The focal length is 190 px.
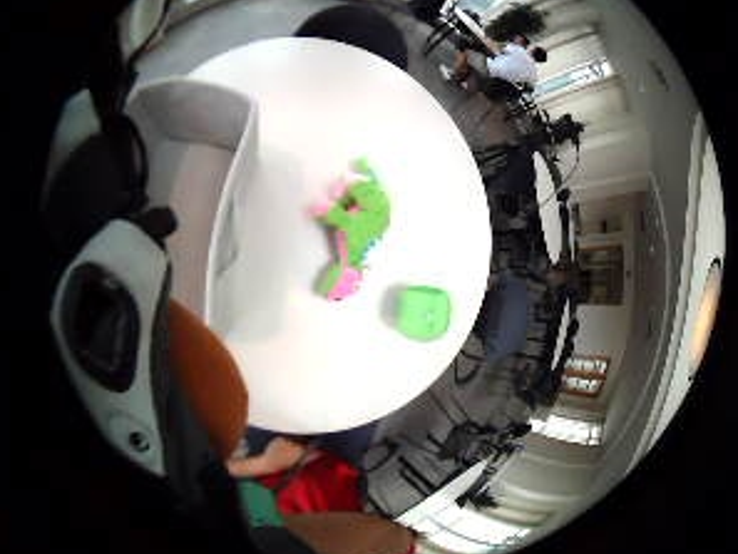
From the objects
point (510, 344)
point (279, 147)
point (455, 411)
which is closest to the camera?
point (279, 147)

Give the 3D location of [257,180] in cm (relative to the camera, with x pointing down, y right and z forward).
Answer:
(-18.7, -22.4, 30.7)

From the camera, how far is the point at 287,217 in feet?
1.115

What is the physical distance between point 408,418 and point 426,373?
1818 millimetres

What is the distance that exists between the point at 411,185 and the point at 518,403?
4450 millimetres

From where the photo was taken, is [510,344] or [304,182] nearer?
[304,182]

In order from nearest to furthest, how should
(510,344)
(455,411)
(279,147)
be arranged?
1. (279,147)
2. (510,344)
3. (455,411)

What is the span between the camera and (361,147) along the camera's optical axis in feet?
1.271

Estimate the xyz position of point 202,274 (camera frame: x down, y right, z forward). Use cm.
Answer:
(0.3, -31.3, 27.9)

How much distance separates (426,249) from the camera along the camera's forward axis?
47.3 centimetres

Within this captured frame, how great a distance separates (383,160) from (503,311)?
108.4cm

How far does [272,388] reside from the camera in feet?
1.076

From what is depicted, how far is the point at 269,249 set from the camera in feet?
1.086

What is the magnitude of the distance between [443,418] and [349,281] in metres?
2.555

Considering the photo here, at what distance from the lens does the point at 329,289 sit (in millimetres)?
334

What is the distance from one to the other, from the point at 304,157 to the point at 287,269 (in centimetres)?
24.0

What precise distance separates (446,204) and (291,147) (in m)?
0.435

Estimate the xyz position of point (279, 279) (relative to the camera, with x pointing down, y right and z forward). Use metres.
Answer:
(0.007, -0.172, 0.341)

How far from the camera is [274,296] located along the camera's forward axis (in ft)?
1.108

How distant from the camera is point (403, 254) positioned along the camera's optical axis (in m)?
0.446

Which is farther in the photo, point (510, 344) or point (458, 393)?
point (458, 393)

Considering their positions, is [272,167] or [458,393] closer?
[272,167]

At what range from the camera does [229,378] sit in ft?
0.636
